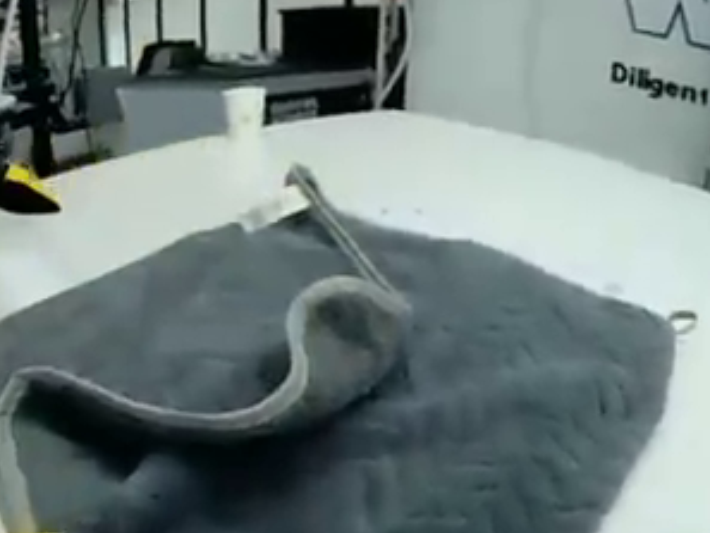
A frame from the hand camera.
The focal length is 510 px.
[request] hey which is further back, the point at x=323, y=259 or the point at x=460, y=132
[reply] The point at x=460, y=132
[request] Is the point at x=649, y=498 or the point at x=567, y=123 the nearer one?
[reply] The point at x=649, y=498
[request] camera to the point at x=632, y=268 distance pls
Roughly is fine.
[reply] 41 centimetres
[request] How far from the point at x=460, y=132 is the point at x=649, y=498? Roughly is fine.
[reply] 87 centimetres
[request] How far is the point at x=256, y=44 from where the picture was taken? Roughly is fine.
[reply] 426 centimetres
